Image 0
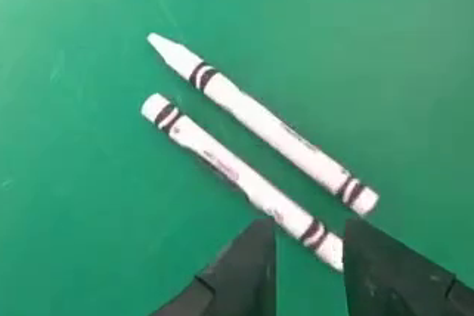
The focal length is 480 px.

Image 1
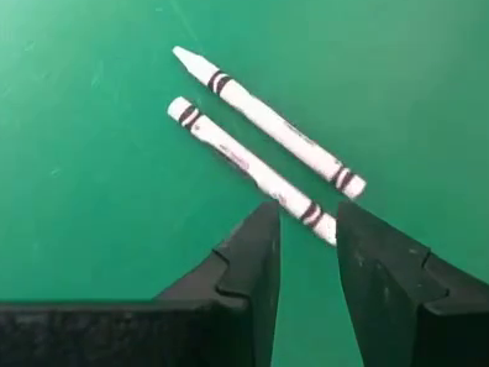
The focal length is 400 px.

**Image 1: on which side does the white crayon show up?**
right

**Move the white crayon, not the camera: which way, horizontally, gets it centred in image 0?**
left

